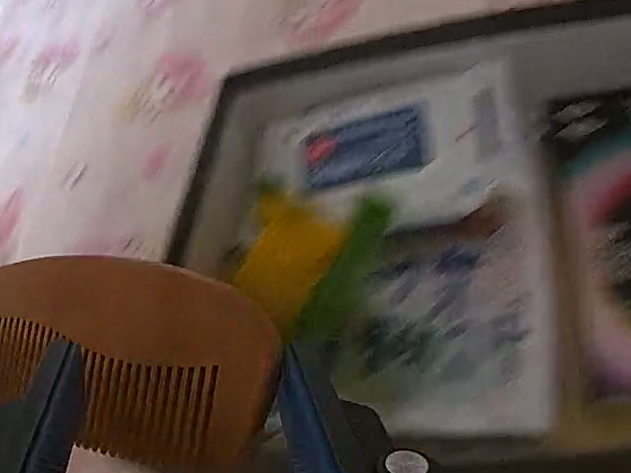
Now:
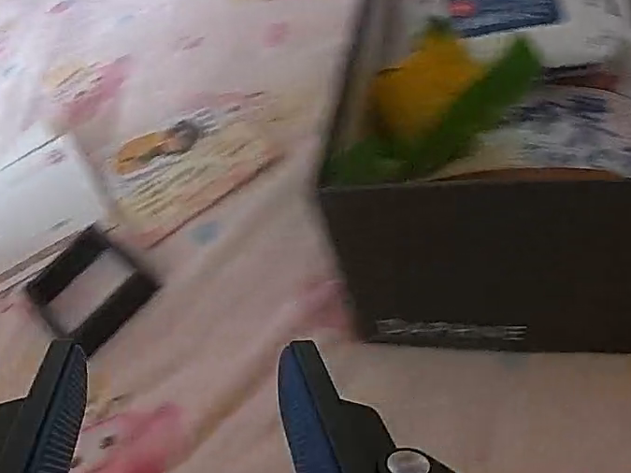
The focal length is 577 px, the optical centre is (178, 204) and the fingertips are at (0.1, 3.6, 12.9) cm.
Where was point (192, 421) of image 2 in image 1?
out of view
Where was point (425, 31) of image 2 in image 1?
[267, 194]
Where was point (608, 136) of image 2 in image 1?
[477, 302]
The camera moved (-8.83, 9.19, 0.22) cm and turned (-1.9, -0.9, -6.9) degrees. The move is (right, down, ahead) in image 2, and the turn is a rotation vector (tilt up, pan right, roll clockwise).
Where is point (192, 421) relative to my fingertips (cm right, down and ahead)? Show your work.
In image 1: out of view, so can't triangulate
Depth ≈ 27.8 cm
Right of the camera ≈ 0.7 cm
Down from the camera ≈ 11.0 cm
From the fingertips = (right, down, depth) - fingertips = (0.7, 11.0, 27.8) - (0.1, 3.6, 12.9) = (0.6, 7.4, 14.9) cm
Between the fingers? no
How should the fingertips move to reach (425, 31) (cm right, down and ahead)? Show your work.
In image 1: (267, 194)
Lens distortion: too large to triangulate
Depth ≈ 30.2 cm
Right of the camera ≈ 14.4 cm
Down from the camera ≈ -10.0 cm
From the fingertips = (right, down, depth) - fingertips = (14.4, -10.0, 30.2) - (0.1, 3.6, 12.9) = (14.3, -13.6, 17.3) cm
Between the fingers? no
